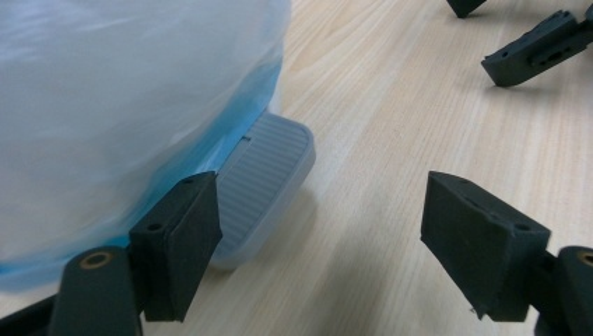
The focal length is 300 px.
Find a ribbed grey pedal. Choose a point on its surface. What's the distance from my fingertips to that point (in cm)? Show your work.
Where the fingertips would meet: at (322, 188), depth ~ 11.4 cm
Ribbed grey pedal: at (266, 168), depth ~ 13.1 cm
Forward = object depth - fingertip depth = 13.1 - 11.4 = 1.7 cm
Right of the fingertips ~ -2.3 cm
Down from the fingertips ~ -0.7 cm
Distance = sqrt(forward**2 + right**2 + down**2) = sqrt(1.7**2 + (-2.3)**2 + (-0.7)**2) = 2.9 cm
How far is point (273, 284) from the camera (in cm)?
12.8
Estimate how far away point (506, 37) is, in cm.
21.3
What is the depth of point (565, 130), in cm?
16.0
